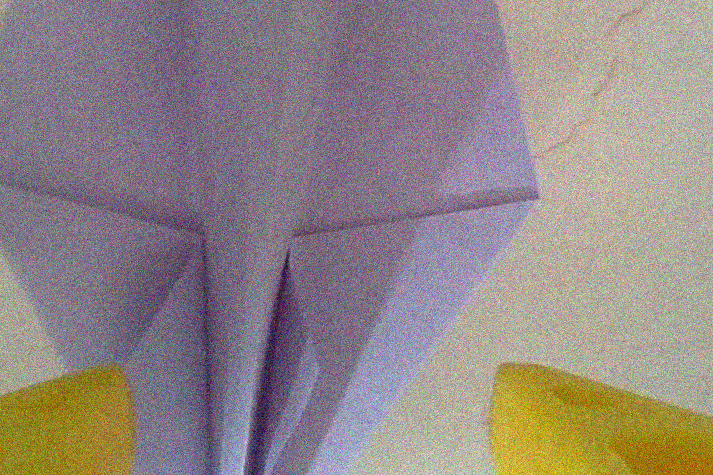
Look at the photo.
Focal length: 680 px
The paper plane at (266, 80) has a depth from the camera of 14 cm.
